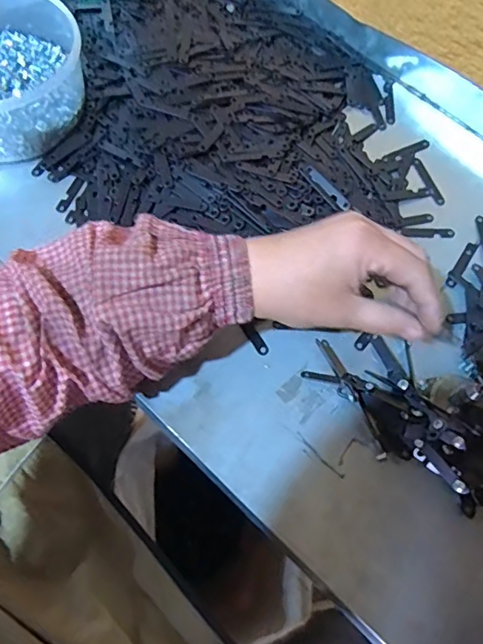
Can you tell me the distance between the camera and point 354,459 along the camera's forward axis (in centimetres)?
36.2

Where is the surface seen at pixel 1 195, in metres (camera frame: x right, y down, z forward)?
(-0.209, -0.110, 0.440)

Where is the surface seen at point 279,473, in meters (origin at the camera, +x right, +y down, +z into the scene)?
(0.025, 0.103, 0.354)

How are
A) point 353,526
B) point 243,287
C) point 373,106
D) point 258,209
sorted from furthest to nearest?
point 373,106 → point 258,209 → point 353,526 → point 243,287

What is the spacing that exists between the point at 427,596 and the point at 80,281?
289mm

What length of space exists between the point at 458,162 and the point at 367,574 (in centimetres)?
36.3

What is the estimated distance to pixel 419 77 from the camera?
51.4cm

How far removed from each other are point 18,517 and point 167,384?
238 mm

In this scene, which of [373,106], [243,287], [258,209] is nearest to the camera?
[243,287]

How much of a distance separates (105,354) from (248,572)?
2.306ft

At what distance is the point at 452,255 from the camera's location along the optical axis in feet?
1.45

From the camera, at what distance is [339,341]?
0.40 m

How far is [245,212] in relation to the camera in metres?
0.42

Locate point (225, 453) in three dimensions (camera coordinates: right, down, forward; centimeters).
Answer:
(-1.2, 9.0, 35.7)

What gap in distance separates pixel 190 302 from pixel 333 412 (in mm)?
144

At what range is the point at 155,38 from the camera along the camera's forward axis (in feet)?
1.63

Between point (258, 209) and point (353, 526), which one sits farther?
point (258, 209)

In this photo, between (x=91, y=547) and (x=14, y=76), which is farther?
(x=91, y=547)

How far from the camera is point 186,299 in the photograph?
0.977 feet

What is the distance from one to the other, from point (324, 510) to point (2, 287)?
9.70 inches

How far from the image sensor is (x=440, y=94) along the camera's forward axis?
51.1 centimetres

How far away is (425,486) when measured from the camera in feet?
1.17
